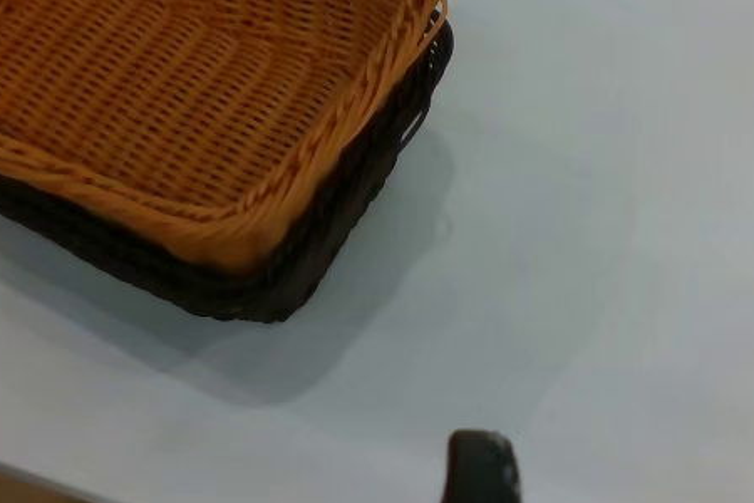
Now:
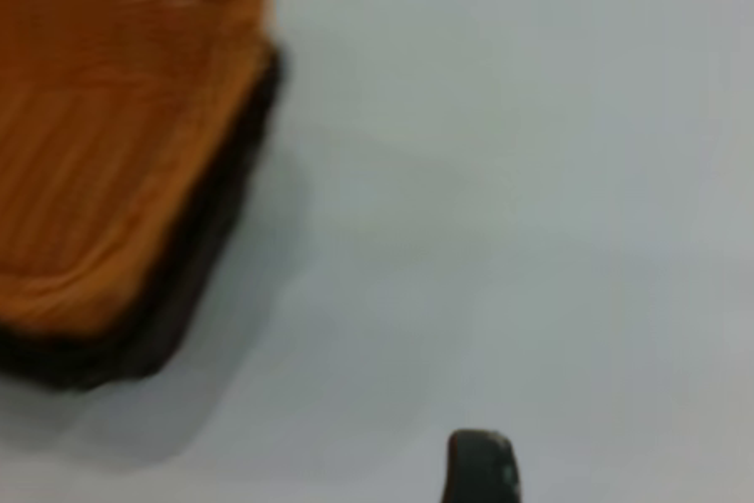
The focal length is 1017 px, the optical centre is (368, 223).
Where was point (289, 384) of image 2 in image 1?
[405, 350]
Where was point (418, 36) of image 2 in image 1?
[575, 32]
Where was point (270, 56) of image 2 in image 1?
[438, 30]
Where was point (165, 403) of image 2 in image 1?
[285, 348]
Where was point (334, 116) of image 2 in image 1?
[482, 99]
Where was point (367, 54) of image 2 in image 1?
[523, 43]
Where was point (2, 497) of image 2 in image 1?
[126, 409]
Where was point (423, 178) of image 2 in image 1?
[562, 172]
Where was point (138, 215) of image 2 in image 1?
[299, 163]
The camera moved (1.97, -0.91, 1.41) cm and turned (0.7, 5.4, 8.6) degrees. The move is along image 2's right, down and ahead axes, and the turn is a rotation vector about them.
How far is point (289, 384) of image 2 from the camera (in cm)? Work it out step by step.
Match in image 1: (405, 350)
Lens distortion: small
Corrected for the turn = (405, 350) rotated by (-0.7, -5.4, -8.6) degrees = (329, 363)
Shift in x = 329 - 289 = 40 px
Pixels from centre = 329 - 368 = -39 px
Depth = (focal length * move right - pixels from centre * move ahead) / shift = (1017 * 1.97 - (-39) * 1.41) / 40 = (2003.49 - (-54.99)) / 40 = 2058.48 / 40 = 51.5 cm
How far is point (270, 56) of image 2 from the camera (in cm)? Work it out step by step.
Match in image 1: (438, 30)
Lens distortion: small
Corrected for the turn = (438, 30) rotated by (-0.7, -5.4, -8.6) degrees = (314, 42)
Shift in x = 314 - 270 = 44 px
Pixels from centre = 314 - 368 = -54 px
Depth = (focal length * move right - pixels from centre * move ahead) / shift = (1017 * 1.97 - (-54) * 1.41) / 44 = (2003.49 - (-76.14)) / 44 = 2079.63 / 44 = 47.3 cm
